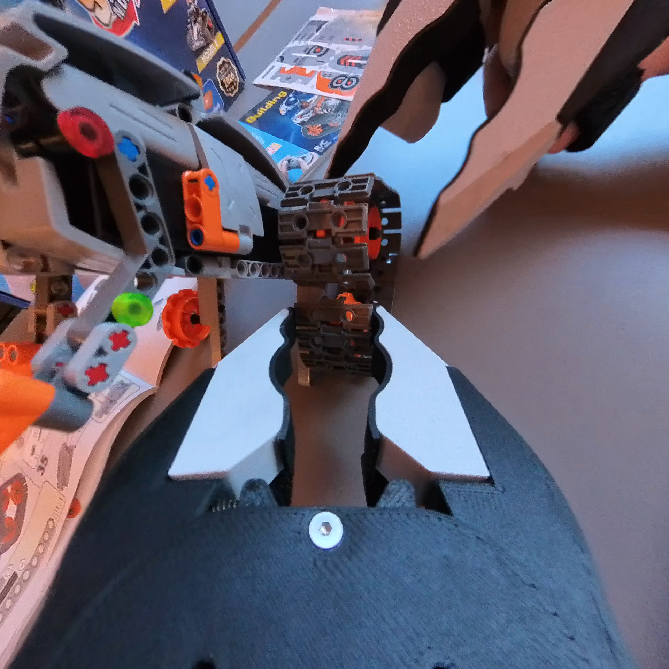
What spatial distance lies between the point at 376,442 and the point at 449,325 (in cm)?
11.5

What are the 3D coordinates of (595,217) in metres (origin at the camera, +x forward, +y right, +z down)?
(0.164, 0.153, -0.068)

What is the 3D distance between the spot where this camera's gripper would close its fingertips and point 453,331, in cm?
7.2

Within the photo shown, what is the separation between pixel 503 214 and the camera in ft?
0.594

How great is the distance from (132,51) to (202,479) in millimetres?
103

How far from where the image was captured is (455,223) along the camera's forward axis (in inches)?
4.78

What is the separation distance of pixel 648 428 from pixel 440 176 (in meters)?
0.187

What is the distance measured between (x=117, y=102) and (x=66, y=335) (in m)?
0.055

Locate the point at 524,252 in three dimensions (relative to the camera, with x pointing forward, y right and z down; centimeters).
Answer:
(16.8, 11.4, -4.9)

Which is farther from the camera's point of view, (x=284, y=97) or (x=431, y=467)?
(x=284, y=97)

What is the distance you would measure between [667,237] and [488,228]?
0.086m

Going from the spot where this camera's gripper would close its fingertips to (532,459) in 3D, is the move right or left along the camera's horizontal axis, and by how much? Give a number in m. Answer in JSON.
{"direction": "right", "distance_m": 0.047}

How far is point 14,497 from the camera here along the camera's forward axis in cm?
19.4

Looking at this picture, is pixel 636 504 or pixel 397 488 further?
pixel 636 504

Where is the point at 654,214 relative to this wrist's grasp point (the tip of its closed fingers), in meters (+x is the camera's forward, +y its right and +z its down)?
(0.003, 0.179, -0.053)

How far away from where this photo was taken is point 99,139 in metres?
0.059

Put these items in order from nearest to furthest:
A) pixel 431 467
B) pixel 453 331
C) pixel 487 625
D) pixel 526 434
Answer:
1. pixel 487 625
2. pixel 431 467
3. pixel 526 434
4. pixel 453 331

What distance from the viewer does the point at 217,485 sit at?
0.062 meters

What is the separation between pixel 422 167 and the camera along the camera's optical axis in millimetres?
212

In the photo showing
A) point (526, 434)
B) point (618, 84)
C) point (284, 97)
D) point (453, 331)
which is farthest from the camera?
point (284, 97)

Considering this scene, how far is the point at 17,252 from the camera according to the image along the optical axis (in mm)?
69

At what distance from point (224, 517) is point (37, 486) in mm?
235

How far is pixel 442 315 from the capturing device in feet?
0.551

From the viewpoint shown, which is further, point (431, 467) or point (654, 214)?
point (654, 214)

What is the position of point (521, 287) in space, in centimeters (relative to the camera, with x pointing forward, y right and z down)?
(16.2, 10.7, -2.7)

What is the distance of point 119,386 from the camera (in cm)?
19.8

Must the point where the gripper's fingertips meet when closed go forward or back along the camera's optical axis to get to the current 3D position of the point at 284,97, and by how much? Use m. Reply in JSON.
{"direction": "forward", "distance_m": 0.137}
